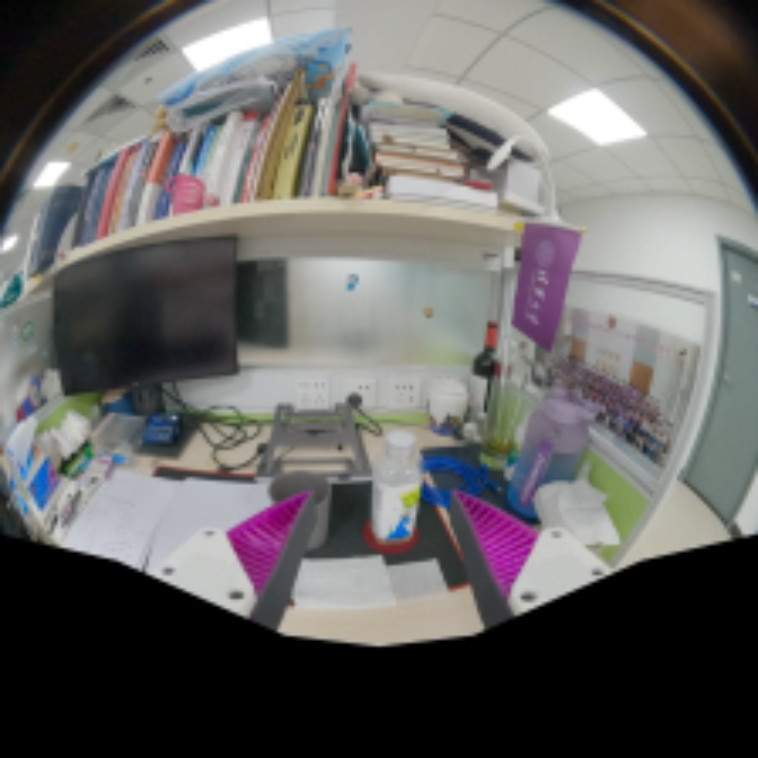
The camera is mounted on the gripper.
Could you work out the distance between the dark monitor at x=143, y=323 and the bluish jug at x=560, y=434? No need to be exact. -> About 83 centimeters
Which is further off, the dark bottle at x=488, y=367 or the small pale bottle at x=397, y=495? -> The dark bottle
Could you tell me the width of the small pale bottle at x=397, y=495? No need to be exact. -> About 6 centimeters
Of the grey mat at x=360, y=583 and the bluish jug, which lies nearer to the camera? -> The grey mat
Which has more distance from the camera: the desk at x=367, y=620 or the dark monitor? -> The dark monitor
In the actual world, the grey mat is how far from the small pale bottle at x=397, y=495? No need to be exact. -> About 14 centimeters
